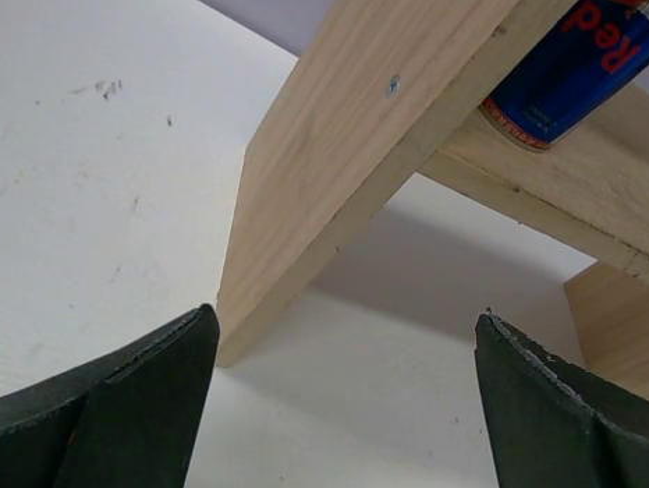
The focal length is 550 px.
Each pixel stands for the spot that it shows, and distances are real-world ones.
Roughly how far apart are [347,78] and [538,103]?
0.101 metres

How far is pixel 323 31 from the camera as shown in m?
0.360

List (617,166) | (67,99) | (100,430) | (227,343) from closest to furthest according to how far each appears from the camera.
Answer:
1. (100,430)
2. (617,166)
3. (227,343)
4. (67,99)

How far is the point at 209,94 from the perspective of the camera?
0.478 m

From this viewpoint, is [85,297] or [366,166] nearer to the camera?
[366,166]

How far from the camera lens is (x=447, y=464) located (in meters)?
0.387

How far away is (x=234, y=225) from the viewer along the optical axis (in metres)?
0.400

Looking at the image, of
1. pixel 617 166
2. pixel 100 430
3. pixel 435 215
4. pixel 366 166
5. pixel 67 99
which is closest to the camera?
pixel 100 430

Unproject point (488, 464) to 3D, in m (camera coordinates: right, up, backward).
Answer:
(0.126, -0.170, -0.405)

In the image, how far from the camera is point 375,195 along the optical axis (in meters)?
0.221

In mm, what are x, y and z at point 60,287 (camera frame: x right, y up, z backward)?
(-151, -25, -324)

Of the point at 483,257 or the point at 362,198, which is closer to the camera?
the point at 362,198

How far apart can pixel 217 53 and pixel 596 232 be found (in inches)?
15.47

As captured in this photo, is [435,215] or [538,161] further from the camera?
[435,215]

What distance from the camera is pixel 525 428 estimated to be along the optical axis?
0.101m

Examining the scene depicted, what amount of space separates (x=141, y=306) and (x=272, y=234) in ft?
0.326

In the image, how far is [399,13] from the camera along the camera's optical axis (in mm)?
245

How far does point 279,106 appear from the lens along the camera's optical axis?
1.336ft

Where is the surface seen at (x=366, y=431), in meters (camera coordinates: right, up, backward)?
(0.029, -0.129, -0.369)

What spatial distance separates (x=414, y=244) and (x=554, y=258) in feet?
0.717

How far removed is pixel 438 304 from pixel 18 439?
43.0 cm

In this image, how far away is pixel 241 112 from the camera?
0.485 meters
